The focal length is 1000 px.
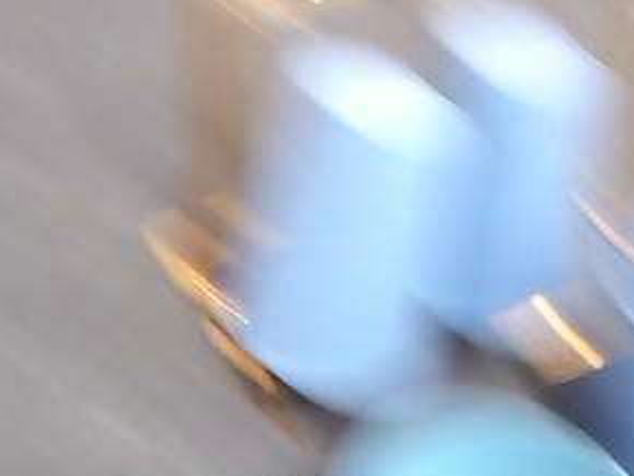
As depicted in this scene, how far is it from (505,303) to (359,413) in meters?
0.083

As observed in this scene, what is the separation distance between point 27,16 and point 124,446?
1.122ft

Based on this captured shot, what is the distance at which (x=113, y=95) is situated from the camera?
1.973 feet

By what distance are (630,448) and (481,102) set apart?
150 mm

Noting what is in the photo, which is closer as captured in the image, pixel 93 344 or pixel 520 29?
pixel 520 29

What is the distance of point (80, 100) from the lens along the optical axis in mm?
595

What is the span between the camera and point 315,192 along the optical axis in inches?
14.17

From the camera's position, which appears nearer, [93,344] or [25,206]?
[93,344]

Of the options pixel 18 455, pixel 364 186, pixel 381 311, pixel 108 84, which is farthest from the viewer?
pixel 108 84

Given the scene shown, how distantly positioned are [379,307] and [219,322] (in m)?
0.118

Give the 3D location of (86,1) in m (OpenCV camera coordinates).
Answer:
(-0.153, -0.157, 0.672)

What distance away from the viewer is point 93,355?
1.491ft

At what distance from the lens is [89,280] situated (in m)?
0.489

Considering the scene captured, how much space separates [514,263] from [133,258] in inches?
7.72

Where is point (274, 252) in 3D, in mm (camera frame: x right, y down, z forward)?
(-16, 6, 382)

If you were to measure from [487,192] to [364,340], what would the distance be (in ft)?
0.252

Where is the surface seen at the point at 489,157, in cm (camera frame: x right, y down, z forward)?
(6.7, -3.1, 39.1)

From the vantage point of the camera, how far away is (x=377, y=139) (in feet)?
1.135

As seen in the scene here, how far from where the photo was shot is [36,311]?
0.471 m

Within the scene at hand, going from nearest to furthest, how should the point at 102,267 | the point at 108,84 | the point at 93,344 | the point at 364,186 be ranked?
the point at 364,186, the point at 93,344, the point at 102,267, the point at 108,84

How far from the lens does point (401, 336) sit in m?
0.394

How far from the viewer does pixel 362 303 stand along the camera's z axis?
37.6 centimetres
